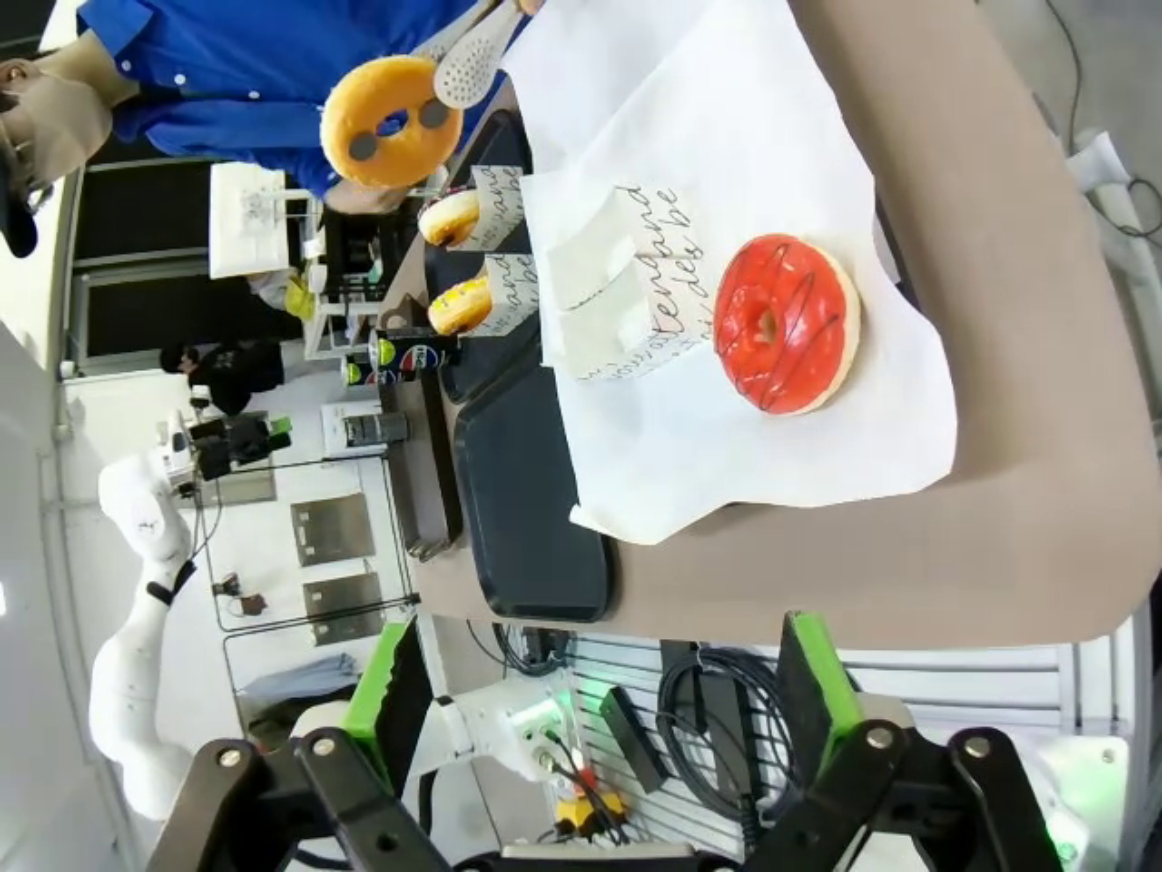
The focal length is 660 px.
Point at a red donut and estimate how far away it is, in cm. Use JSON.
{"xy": [785, 322], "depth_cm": 31.7}
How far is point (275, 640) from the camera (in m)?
3.824
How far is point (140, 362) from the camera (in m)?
3.846
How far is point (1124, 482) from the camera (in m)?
0.206
